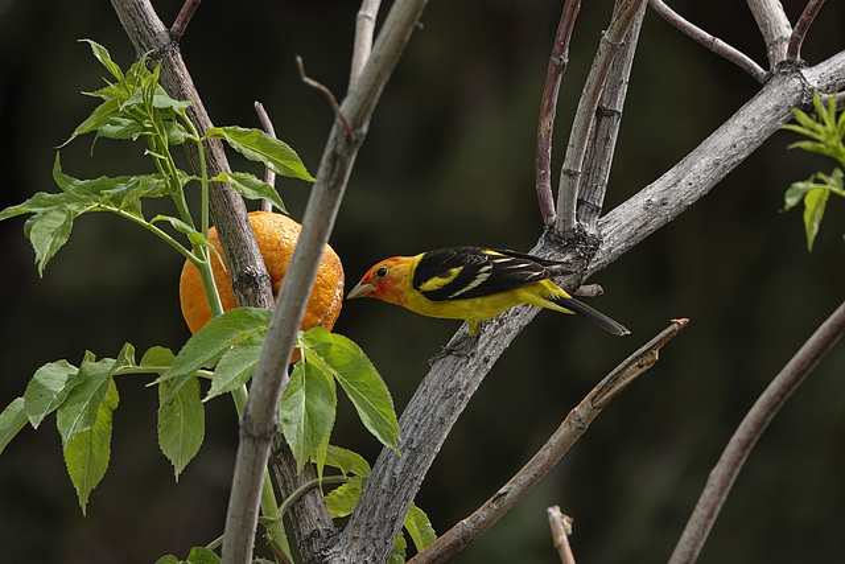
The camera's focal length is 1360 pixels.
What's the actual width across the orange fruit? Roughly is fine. About 3 inches
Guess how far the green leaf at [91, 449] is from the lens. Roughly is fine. About 25 inches
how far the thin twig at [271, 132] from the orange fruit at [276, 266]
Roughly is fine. About 3 inches
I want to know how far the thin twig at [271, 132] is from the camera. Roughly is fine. About 29 inches
